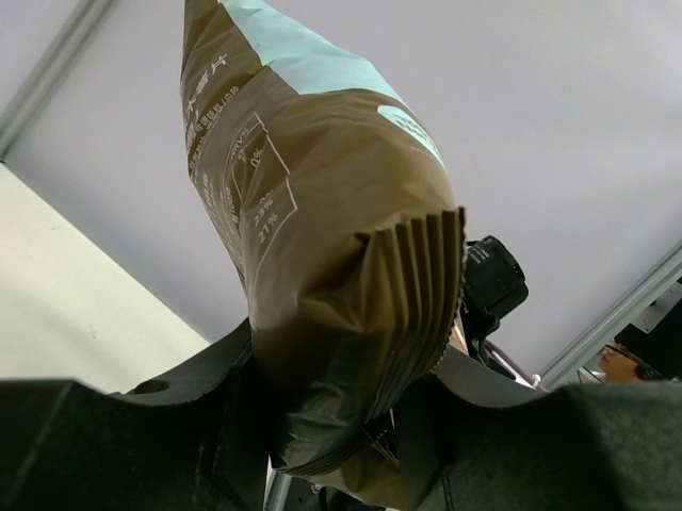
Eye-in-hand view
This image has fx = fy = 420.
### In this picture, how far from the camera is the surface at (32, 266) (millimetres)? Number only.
548

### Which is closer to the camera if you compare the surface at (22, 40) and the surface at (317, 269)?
surface at (317, 269)

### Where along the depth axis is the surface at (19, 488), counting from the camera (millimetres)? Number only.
29

